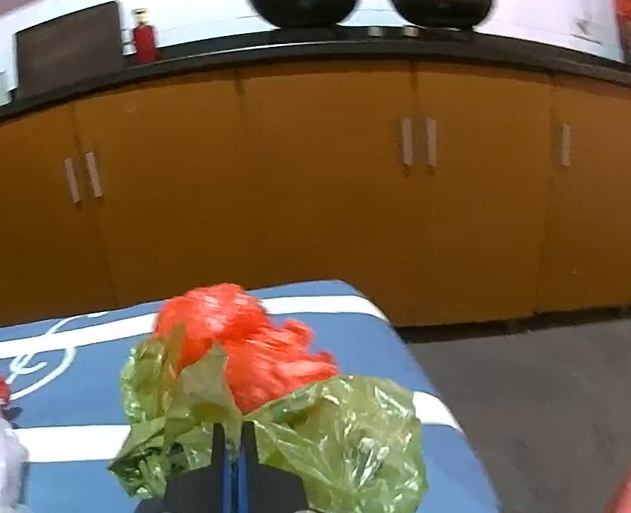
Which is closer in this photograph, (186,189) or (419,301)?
(186,189)

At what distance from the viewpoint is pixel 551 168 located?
0.997 metres

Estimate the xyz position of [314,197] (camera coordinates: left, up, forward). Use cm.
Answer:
(0.0, 13.1, 98.5)

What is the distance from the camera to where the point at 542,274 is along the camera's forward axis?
110.5cm

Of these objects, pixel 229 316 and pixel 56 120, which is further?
pixel 56 120

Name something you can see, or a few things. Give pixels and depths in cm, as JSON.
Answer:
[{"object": "green bag", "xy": [350, 449], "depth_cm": 13.0}]

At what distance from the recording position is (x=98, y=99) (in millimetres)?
852

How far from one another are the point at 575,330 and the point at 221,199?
1.082 metres

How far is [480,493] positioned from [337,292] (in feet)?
0.747

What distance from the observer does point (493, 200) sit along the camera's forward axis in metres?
1.021

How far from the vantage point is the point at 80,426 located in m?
0.231

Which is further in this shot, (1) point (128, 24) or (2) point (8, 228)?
(1) point (128, 24)

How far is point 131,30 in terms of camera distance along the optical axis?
1.217 meters

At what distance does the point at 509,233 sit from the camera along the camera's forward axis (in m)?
1.055

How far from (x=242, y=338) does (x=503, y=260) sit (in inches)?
39.69

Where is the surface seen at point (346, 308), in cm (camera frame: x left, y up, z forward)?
(-2.5, -4.1, 35.7)

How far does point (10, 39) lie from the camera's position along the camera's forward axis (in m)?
1.213

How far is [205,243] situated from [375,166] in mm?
424
